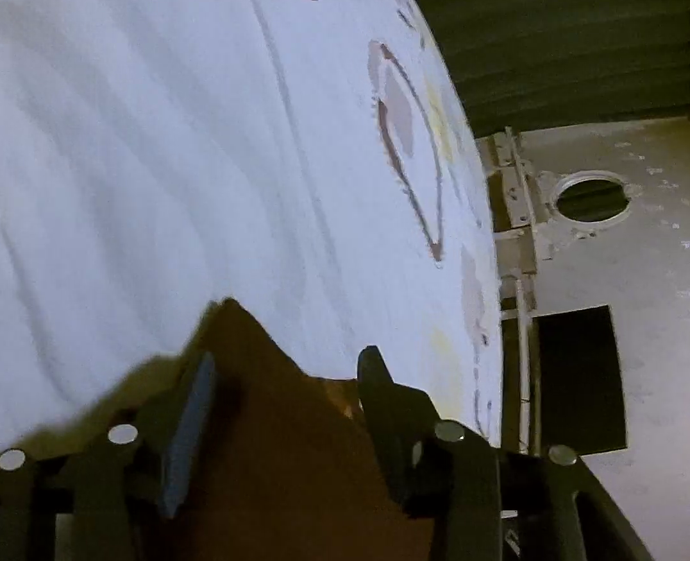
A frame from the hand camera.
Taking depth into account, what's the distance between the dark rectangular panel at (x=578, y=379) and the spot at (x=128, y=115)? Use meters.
Approximately 2.12 m
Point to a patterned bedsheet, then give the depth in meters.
(x=102, y=97), 0.09 m
